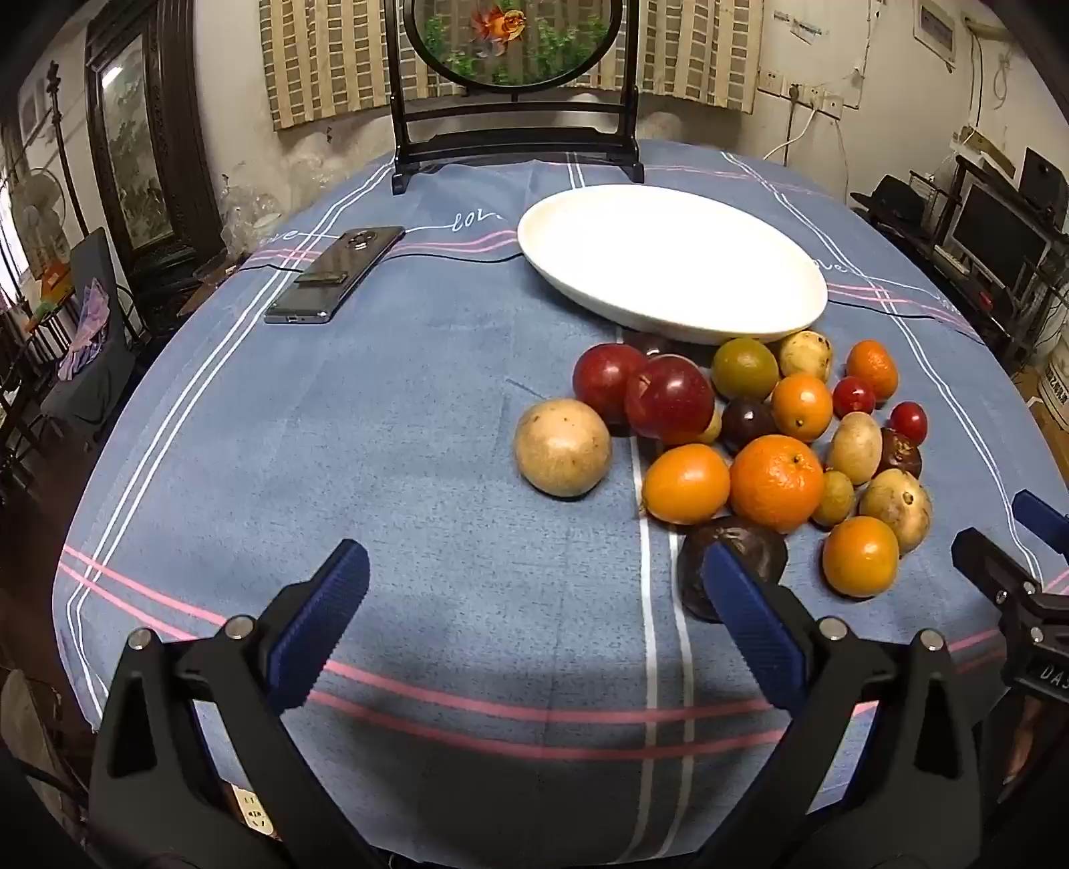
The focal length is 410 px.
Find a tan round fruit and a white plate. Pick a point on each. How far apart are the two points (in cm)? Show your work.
Tan round fruit: at (562, 444), depth ≈ 16.9 cm
White plate: at (673, 263), depth ≈ 31.3 cm
Difference in the image plane ≈ 17.8 cm
Depth difference = 31.3 - 16.9 = 14.4 cm
Distance = √(difference in the image plane² + depth difference²) = √(17.8² + 14.4²) = 22.9 cm
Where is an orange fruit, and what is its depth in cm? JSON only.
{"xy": [777, 478], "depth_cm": 14.7}
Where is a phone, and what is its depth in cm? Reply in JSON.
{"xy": [317, 294], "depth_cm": 29.4}
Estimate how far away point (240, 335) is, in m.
0.271
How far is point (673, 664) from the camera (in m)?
0.123
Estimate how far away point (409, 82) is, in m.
0.779
